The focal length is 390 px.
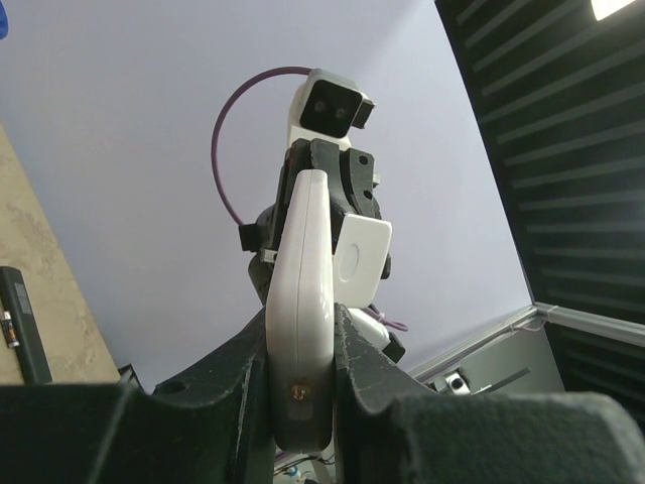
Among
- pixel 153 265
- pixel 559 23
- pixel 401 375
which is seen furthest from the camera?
pixel 559 23

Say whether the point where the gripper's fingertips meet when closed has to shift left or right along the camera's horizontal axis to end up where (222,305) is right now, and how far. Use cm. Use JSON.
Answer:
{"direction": "left", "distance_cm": 21.2}

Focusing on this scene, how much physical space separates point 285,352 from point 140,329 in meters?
0.780

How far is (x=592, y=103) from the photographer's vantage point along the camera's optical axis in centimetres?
199.5

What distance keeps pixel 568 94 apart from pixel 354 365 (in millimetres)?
2502

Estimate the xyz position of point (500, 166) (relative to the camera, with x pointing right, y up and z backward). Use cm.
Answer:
(119.5, 54.5, -272.5)

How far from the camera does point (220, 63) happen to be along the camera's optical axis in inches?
31.37

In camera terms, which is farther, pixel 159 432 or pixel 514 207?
pixel 514 207

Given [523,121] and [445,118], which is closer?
[445,118]

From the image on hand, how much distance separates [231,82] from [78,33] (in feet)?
0.949

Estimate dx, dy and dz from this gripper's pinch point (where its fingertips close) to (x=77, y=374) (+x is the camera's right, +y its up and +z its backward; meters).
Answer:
(-0.362, -0.166, -0.423)

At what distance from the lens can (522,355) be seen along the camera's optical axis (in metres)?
2.663

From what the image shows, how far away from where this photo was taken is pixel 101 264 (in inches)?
29.34

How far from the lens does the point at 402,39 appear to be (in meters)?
0.881

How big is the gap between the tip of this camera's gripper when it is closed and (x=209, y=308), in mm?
703

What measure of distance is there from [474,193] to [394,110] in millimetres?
274

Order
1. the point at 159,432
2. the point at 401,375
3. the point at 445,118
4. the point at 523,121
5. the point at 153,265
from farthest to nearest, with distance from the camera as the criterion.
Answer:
the point at 523,121 → the point at 445,118 → the point at 153,265 → the point at 401,375 → the point at 159,432

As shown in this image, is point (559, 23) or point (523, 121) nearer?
point (559, 23)

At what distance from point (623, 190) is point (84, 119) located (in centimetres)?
241.1

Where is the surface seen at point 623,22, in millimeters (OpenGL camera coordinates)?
(1319, 996, -1745)

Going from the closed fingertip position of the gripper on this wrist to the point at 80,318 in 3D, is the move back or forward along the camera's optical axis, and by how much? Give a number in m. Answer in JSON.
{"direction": "forward", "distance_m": 0.510}

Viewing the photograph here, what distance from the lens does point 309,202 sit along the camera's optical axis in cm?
15.2

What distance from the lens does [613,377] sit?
2577mm

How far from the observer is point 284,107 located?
828 millimetres

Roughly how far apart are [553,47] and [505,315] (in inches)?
70.09

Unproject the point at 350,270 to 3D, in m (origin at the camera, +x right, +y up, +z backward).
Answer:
(0.011, -0.013, -0.206)

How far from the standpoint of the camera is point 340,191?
266mm
